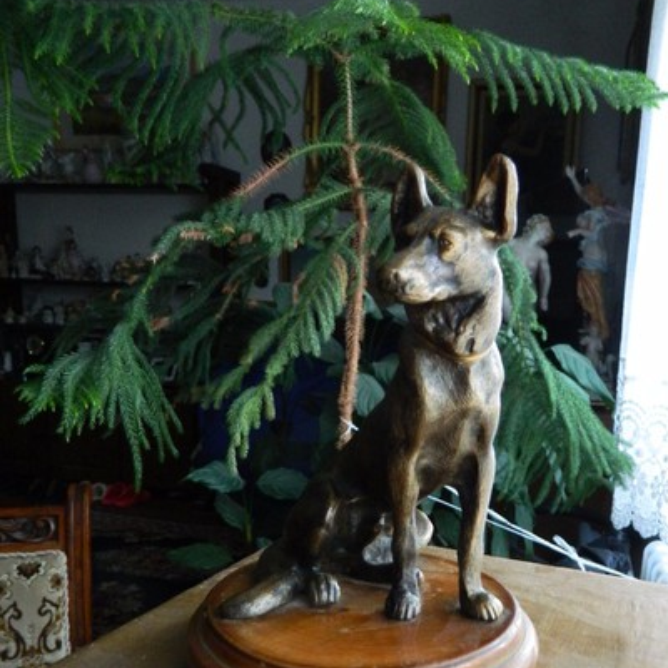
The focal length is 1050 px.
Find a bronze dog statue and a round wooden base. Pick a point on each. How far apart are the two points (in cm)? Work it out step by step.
Bronze dog statue: pixel (411, 418), depth ≈ 73.5 cm
Round wooden base: pixel (363, 662), depth ≈ 69.9 cm
Difference in the image plane ≈ 16.6 cm
Depth difference = 73.5 - 69.9 = 3.6 cm
Distance = √(difference in the image plane² + depth difference²) = √(16.6² + 3.6²) = 17.0 cm
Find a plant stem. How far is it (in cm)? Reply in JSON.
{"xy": [354, 274], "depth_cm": 86.3}
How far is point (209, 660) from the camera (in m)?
0.724
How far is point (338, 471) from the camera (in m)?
0.816
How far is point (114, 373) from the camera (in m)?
0.818
